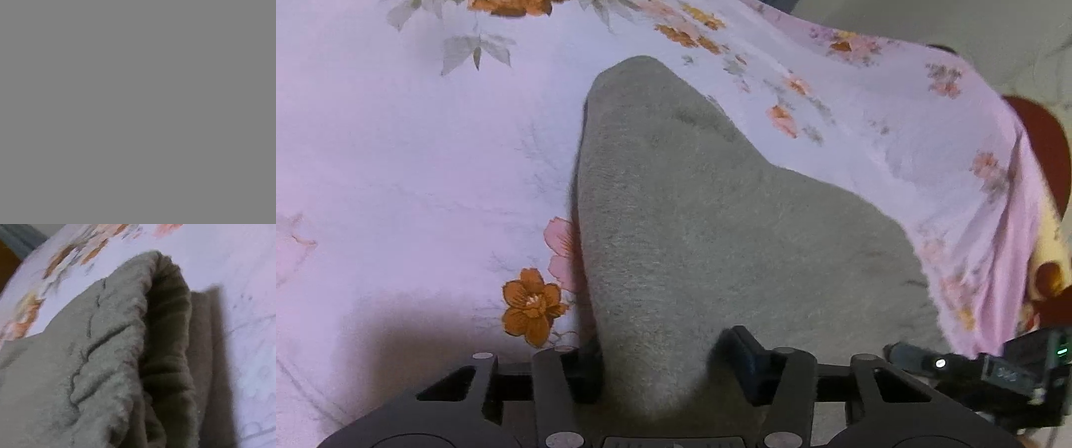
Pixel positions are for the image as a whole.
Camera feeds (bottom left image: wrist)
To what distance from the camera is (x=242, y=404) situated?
0.140 meters

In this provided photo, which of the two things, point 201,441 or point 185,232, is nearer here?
point 201,441

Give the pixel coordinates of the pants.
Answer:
(125, 376)

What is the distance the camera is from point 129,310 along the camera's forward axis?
0.431 ft

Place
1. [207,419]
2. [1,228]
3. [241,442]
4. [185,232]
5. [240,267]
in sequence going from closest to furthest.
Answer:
[241,442], [207,419], [240,267], [185,232], [1,228]

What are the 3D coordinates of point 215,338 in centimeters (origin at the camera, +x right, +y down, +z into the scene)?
(5.1, 0.1, 18.3)

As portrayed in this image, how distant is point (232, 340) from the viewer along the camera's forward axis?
17.3cm

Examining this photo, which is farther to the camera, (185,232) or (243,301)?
(185,232)

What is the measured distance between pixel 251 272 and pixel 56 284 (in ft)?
1.395

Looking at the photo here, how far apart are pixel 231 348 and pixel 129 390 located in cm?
9.2

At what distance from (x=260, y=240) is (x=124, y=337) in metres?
0.164

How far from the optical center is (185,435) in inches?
4.32

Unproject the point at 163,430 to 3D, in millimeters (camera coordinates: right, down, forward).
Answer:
(11, 38, 112)

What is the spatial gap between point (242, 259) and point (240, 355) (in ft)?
0.313

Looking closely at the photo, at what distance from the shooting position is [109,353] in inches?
4.75

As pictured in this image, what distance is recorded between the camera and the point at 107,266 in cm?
40.4

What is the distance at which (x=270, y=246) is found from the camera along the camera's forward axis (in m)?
0.201

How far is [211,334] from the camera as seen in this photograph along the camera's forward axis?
18.8cm
